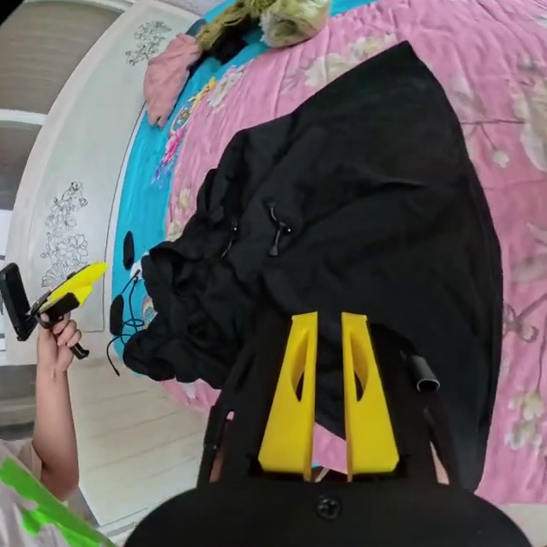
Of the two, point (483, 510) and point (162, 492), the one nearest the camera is point (483, 510).
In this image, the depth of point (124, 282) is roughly 93.1 cm.
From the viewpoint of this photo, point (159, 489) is 113.0 cm away.
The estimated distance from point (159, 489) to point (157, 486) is 2.7 cm.
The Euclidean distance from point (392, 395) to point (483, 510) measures 4.5 cm.
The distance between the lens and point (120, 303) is 93.0 cm.
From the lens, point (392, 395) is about 6.5 cm away.
